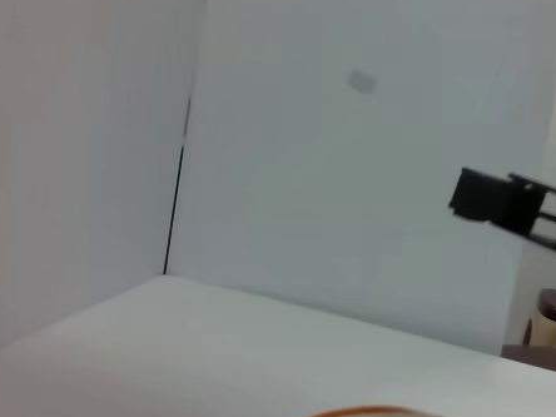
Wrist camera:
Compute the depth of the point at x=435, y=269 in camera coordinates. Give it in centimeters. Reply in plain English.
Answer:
Seen from the camera, the point at x=435, y=269 lies at a depth of 87.0 cm.
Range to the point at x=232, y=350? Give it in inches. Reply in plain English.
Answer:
The range from the camera to the point at x=232, y=350 is 28.9 in.
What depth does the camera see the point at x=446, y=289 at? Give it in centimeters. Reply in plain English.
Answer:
The point at x=446, y=289 has a depth from the camera of 87.0 cm.
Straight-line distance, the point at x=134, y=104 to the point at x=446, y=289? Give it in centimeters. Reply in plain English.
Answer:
The distance from the point at x=134, y=104 to the point at x=446, y=289 is 40.2 cm.
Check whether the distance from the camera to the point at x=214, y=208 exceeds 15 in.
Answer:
yep
